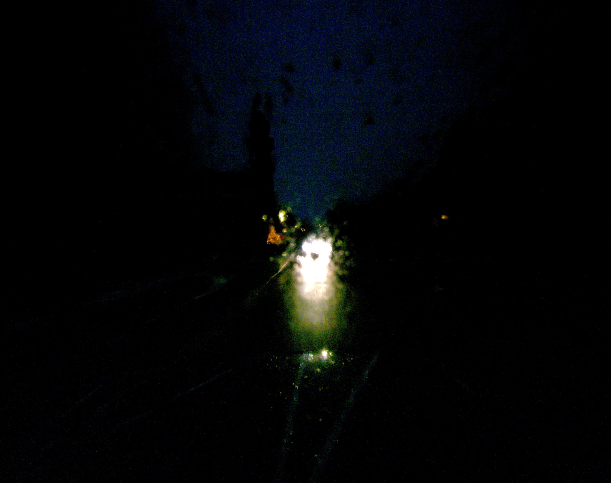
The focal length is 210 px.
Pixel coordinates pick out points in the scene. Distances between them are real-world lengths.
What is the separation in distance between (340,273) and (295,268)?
3257 millimetres

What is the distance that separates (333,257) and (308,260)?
339 centimetres

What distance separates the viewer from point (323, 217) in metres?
66.7

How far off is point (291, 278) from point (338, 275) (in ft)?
7.74

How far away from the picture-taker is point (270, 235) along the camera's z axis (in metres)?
37.5

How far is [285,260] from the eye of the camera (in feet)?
56.9

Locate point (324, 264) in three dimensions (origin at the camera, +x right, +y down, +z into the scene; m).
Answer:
(1.27, 1.42, 15.12)

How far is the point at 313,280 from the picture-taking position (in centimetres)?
912

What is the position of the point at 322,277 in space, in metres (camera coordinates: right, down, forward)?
(0.72, 1.52, 9.68)

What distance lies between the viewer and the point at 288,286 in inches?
315

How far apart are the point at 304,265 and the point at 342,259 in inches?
172

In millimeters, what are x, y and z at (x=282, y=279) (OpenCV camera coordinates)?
(-1052, 1581, 9532)

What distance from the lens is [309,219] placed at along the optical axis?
3464 centimetres

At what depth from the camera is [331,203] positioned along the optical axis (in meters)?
65.9

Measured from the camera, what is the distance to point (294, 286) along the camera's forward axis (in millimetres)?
8105

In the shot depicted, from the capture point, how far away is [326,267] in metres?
13.4
